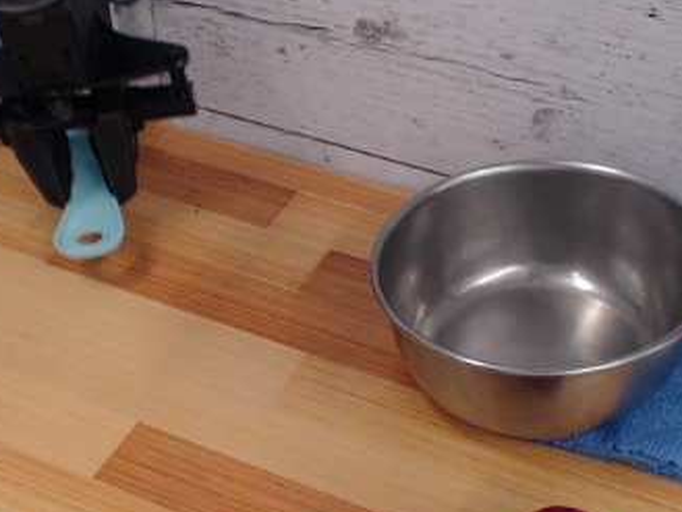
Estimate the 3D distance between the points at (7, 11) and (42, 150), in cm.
7.4
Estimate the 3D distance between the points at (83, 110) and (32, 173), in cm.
3.6
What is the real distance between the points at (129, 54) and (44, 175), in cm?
6.5
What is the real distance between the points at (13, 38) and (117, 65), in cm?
4.3
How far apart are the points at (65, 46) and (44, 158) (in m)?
0.058
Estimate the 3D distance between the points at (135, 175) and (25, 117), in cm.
5.2
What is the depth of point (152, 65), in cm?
49.2
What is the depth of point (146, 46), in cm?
49.9
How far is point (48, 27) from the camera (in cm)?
46.6
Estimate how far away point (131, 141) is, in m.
0.511
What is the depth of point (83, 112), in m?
0.510
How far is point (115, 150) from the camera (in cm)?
51.4
